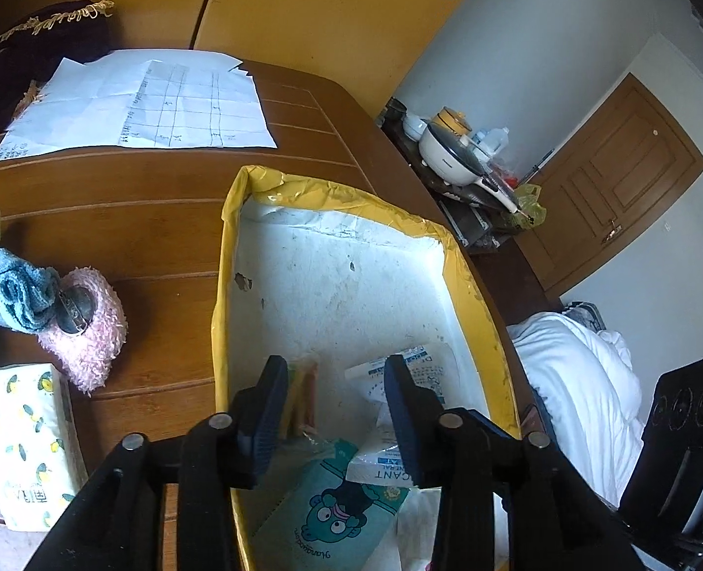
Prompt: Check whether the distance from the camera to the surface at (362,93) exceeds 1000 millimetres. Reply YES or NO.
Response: NO.

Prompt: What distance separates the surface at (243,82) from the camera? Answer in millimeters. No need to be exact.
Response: Roughly 320 millimetres.

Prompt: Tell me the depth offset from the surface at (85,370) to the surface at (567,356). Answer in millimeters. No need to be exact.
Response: 656 millimetres more distance.

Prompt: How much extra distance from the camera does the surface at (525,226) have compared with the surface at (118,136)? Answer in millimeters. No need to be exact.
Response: 1424 millimetres more distance.

